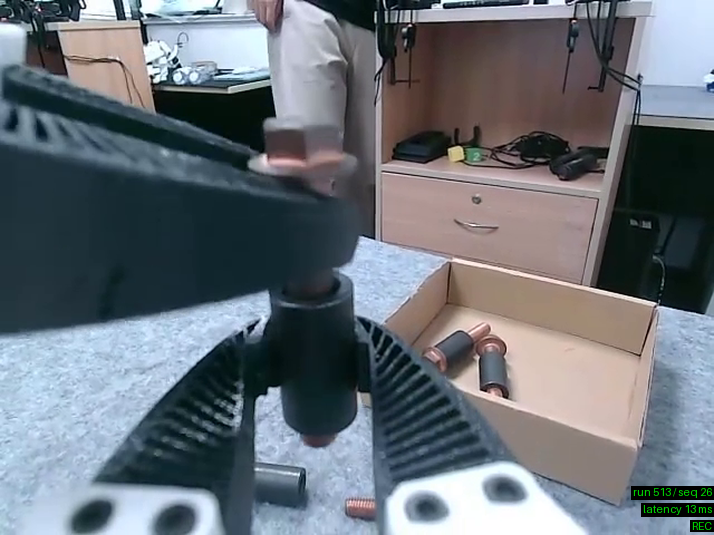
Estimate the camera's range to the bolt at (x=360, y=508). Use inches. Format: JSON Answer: {"result_in": 9.6}
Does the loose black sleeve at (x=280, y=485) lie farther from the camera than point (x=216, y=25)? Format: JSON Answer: {"result": false}
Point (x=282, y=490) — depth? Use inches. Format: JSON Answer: {"result_in": 9.9}
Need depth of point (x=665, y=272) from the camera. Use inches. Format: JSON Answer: {"result_in": 50.2}
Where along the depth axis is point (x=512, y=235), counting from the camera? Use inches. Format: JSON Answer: {"result_in": 38.3}
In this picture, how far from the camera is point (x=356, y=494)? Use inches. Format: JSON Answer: {"result_in": 10.1}
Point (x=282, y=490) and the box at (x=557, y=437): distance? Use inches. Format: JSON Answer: {"result_in": 5.4}
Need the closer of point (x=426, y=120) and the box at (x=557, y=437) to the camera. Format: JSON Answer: {"result": "box at (x=557, y=437)"}
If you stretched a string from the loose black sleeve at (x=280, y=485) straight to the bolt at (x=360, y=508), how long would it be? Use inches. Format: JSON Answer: {"result_in": 1.6}
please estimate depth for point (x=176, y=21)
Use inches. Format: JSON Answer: {"result_in": 68.7}
